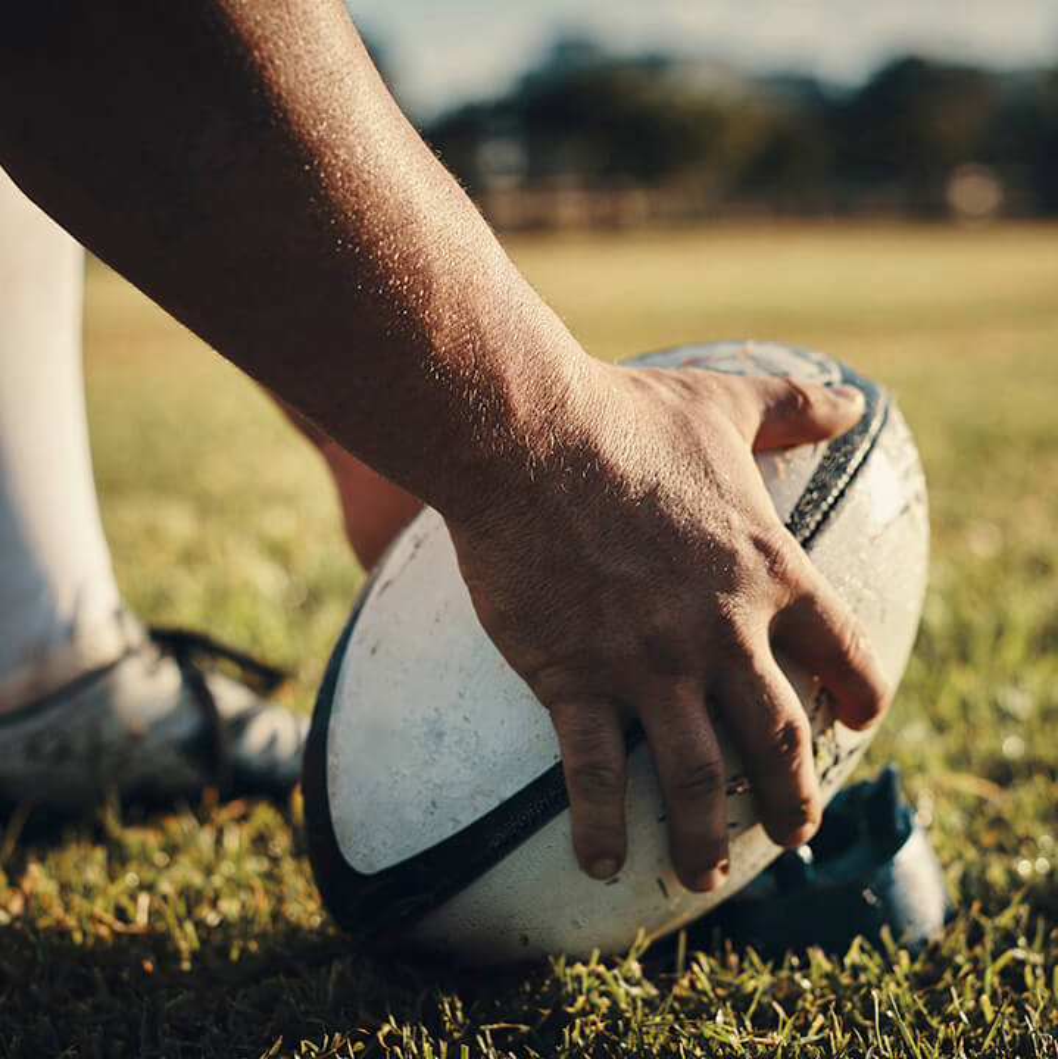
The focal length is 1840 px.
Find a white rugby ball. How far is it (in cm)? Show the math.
Location: (490, 747)
Opposite edges: (327, 897), (918, 461)
Apparent size = sqrt((918 - 327)^2 + (897 - 461)^2) = 734 px
Real size ≈ 27.0 cm
Depth = focal length * real size / apparent size = 1840 * 27.0 / 734 = 67.7 cm
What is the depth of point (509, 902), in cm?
66.4
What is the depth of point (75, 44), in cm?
49.7
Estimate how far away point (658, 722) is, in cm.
59.9
